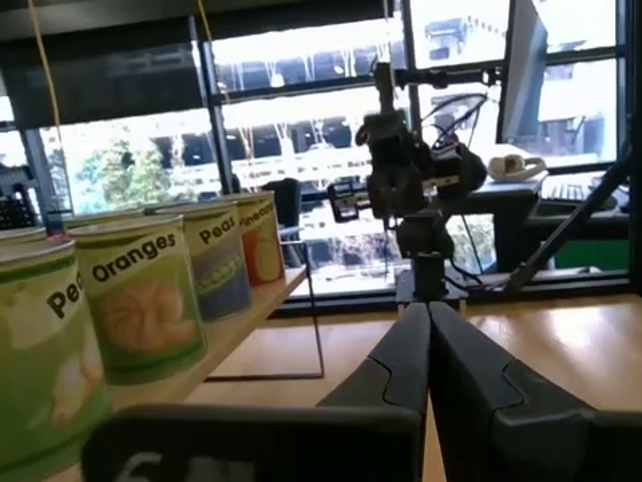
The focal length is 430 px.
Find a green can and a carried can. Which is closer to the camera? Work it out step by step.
Green can: pixel (30, 400), depth ≈ 18.5 cm
Carried can: pixel (256, 205), depth ≈ 45.4 cm
Compare the depths: 18.5 < 45.4
Closer: green can
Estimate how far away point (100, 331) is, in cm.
26.6
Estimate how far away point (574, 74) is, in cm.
331.7
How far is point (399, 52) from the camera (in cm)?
329.3
